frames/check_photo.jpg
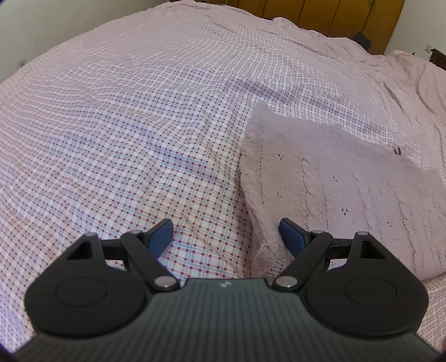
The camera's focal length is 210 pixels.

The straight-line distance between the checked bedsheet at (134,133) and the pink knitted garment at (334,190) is twenty-three centimetres.
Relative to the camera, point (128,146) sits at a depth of twenty centimetres.
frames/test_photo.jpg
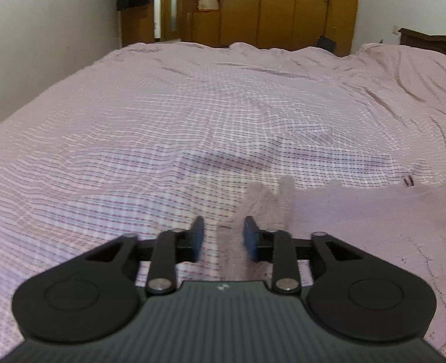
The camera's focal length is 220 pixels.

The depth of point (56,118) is thirty-three centimetres.
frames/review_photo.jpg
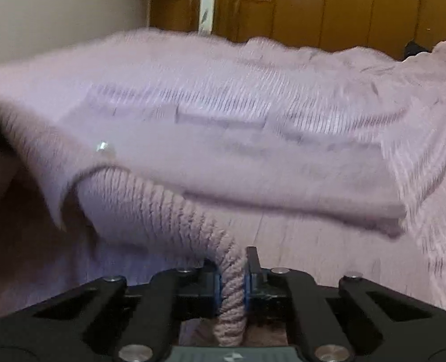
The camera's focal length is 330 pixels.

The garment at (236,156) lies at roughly forty-two centimetres from the camera.
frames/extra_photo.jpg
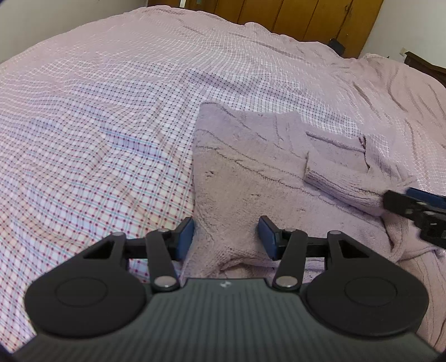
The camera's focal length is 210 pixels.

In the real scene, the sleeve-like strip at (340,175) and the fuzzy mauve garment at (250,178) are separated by eleven centimetres, point to point.
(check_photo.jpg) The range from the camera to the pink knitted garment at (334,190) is twenty centimetres.
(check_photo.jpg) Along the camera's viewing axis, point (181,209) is seventeen centimetres out.
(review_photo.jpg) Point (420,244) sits twenty-five centimetres from the camera.
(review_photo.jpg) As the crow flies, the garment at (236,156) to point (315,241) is nineteen centimetres.
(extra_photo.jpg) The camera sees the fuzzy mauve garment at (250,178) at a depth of nineteen centimetres.
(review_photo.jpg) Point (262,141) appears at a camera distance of forty-seven centimetres.
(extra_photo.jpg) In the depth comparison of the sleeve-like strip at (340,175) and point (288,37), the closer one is the sleeve-like strip at (340,175).
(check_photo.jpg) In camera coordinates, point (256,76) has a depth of thirty-three centimetres.
